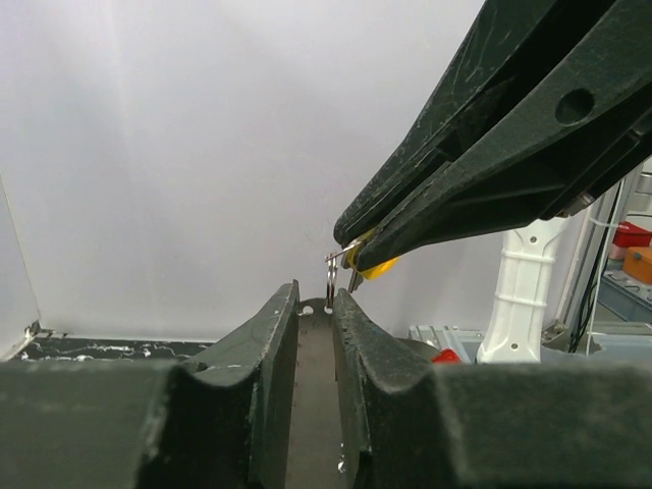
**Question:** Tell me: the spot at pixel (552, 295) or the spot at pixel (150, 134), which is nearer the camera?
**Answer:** spot at pixel (150, 134)

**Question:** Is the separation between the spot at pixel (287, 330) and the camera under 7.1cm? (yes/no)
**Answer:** No

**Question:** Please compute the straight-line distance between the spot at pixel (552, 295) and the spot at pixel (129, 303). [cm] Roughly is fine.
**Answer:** 81

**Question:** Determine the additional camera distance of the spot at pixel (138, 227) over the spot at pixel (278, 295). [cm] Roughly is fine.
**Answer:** 57

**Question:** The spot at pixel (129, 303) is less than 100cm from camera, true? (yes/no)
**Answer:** Yes

